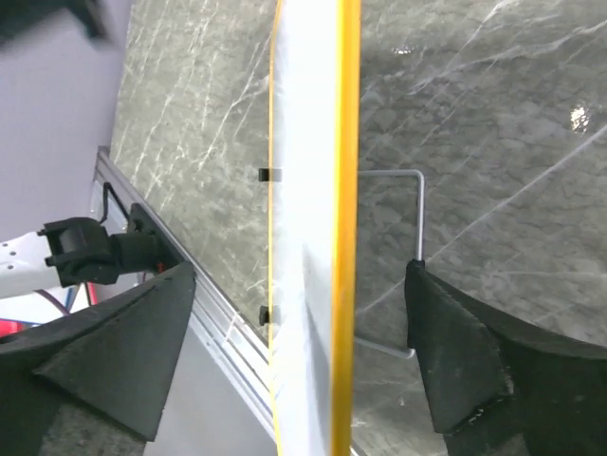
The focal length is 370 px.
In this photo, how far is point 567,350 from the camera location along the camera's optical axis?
0.066m

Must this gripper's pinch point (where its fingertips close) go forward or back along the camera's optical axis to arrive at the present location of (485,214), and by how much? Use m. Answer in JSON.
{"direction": "forward", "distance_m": 0.112}

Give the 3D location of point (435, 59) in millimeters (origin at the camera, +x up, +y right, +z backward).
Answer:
(125, 94, -278)

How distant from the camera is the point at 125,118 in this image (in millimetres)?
658

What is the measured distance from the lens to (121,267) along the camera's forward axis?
526 mm

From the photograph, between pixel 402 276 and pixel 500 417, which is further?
pixel 402 276

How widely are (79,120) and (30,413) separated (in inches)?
30.22

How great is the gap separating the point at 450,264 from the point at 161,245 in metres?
0.445

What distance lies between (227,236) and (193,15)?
0.983 feet

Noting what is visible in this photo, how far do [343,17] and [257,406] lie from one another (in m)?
0.452

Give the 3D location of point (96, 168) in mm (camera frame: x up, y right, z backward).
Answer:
(118, -441, -758)

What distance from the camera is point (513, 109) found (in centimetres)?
24.5

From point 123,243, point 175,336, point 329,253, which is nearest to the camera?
point 329,253

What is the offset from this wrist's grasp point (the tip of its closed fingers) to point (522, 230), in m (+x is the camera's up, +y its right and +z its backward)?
(0.016, 0.146, -0.097)

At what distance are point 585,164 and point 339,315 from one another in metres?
0.208

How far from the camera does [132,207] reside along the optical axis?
638 millimetres

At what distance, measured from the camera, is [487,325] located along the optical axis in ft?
0.276

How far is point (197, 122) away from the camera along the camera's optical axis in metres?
0.500

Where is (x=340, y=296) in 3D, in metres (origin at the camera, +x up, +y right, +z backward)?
(-0.019, 0.008, -0.099)

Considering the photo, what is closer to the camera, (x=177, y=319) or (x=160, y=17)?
(x=177, y=319)

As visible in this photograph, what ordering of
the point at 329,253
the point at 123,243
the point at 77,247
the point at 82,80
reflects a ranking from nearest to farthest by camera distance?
the point at 329,253 < the point at 77,247 < the point at 123,243 < the point at 82,80

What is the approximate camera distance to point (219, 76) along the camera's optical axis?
1.516 ft

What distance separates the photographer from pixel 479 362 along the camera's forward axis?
8.1 cm

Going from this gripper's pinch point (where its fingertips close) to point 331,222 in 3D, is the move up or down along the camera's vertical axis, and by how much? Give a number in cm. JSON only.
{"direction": "up", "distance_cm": 1.9}

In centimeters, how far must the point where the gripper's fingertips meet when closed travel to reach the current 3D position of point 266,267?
27.8

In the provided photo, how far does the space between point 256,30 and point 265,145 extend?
12.8 cm
